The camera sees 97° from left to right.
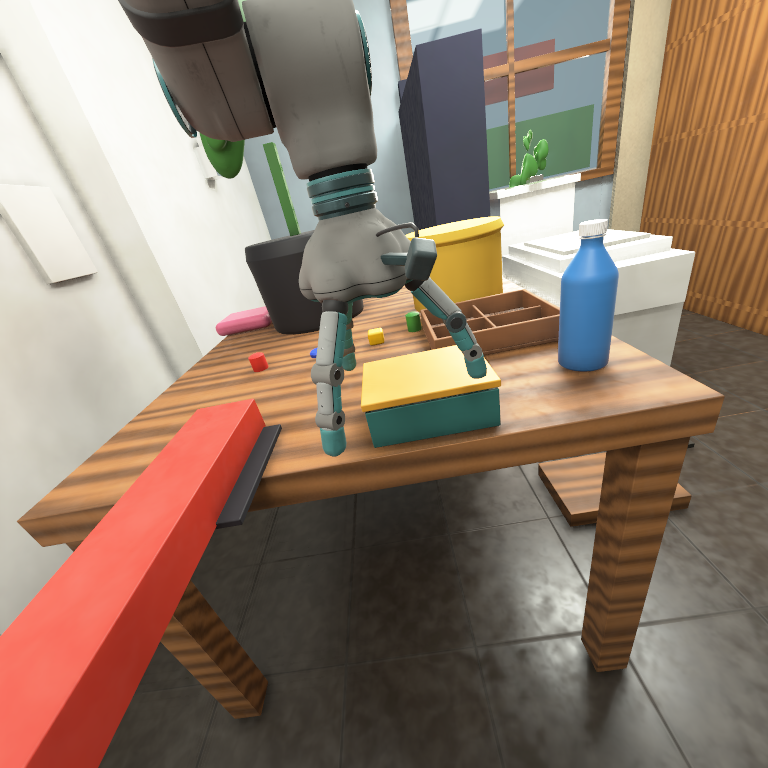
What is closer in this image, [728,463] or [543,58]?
[728,463]

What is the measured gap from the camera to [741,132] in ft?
5.988

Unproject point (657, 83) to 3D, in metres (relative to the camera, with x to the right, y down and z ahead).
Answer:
(1.883, -2.069, 2.327)

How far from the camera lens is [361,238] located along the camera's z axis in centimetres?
28.1

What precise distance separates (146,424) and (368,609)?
32.19 inches

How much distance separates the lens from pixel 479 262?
85.2cm

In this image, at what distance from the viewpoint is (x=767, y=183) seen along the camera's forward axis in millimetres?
1751

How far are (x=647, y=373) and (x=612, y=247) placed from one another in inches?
54.65

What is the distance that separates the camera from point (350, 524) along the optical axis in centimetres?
132.2

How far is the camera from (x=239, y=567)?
1.251 meters

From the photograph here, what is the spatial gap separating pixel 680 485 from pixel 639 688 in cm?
64.4

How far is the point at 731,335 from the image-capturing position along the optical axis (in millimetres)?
1971

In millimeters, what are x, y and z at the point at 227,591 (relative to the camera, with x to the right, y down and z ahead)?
(-544, 721, 1175)

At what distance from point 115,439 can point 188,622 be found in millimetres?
393

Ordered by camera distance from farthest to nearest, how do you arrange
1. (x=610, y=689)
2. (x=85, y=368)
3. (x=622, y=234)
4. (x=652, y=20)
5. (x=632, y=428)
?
(x=652, y=20) → (x=622, y=234) → (x=85, y=368) → (x=610, y=689) → (x=632, y=428)

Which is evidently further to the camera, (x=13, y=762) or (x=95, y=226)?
(x=95, y=226)

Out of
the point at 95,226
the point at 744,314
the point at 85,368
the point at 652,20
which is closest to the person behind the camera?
the point at 85,368

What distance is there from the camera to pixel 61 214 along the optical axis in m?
1.029

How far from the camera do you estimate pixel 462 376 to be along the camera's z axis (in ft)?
1.516

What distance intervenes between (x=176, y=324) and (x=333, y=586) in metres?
1.134

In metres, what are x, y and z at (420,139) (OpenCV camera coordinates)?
(0.182, -1.222, 1.689)

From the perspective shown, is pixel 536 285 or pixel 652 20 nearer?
pixel 536 285

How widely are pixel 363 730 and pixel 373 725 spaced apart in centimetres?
2.5
